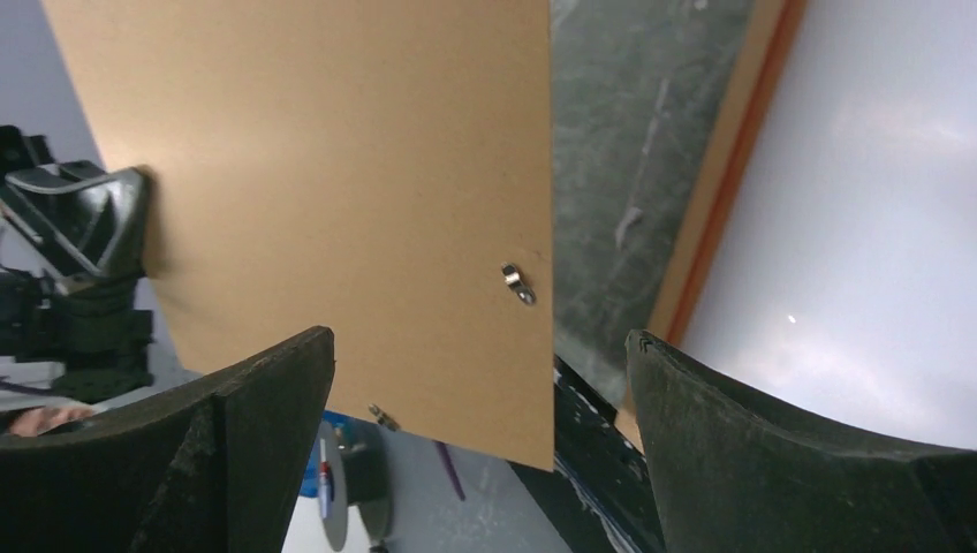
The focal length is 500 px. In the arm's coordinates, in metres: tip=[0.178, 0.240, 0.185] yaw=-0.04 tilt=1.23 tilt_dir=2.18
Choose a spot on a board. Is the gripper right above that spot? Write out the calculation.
Board: at (347, 150)
Where the gripper would land: (802, 310)
Error right in the picture ≈ -0.114 m
Error up in the picture ≈ 0.076 m
Picture right, in the arm's axes = (cos(yaw), sin(yaw)) = (cos(-0.04), sin(-0.04)) = (0.999, -0.040)
Picture up, in the arm's axes = (-sin(yaw), cos(yaw)) = (0.040, 0.999)
Move = error right × picture right + error up × picture up = -0.114 × (0.999, -0.040) + 0.076 × (0.040, 0.999) = (-0.111, 0.080) m
Target = tip + move = (0.178, 0.240) + (-0.111, 0.080) = (0.067, 0.320) m
Length of the move = √((-0.111)² + 0.080²) = 0.137 m
Lined up (within 0.02 m)? 0.137 ≥ 0.02, so no
